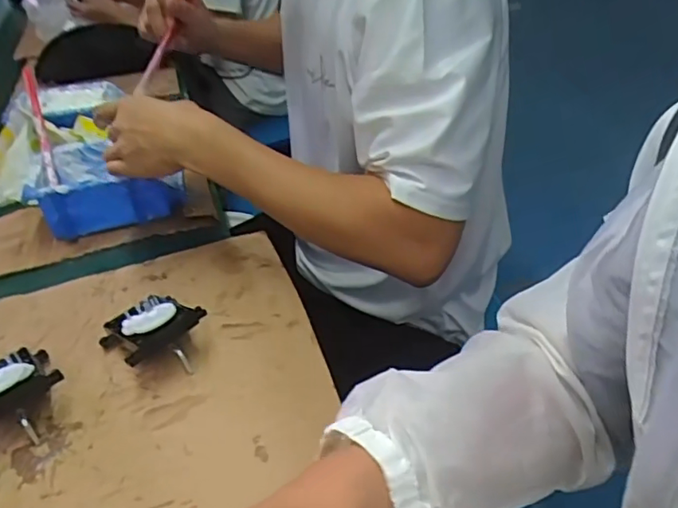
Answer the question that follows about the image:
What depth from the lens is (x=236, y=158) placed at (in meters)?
0.555

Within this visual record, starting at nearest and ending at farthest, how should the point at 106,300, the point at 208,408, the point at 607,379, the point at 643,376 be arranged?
the point at 643,376 < the point at 607,379 < the point at 208,408 < the point at 106,300

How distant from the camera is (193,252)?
694 millimetres

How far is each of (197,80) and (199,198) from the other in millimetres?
820

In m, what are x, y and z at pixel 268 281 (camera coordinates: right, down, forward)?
(-0.079, 0.031, 0.637)

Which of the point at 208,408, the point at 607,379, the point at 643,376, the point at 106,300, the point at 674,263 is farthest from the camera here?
the point at 106,300

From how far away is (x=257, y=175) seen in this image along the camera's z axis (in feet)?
1.808

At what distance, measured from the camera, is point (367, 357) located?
85.2cm

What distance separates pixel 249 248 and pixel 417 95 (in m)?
0.293

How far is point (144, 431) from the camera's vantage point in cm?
49.6

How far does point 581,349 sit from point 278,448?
10.05 inches

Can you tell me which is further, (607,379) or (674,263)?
(607,379)

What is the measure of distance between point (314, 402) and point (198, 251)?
0.915 feet

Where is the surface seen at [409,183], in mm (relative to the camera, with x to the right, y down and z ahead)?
(63, -62, 499)

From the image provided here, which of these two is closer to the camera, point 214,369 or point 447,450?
point 447,450

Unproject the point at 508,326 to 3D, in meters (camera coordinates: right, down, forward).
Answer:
(0.121, 0.051, 0.401)

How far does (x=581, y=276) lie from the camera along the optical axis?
1.143 feet

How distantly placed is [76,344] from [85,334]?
0.014 metres

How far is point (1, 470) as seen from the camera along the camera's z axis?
18.99 inches

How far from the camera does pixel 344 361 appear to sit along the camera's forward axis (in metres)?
0.854

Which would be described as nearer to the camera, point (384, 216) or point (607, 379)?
point (607, 379)

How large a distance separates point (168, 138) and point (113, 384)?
249 millimetres

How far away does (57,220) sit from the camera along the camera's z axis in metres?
0.734
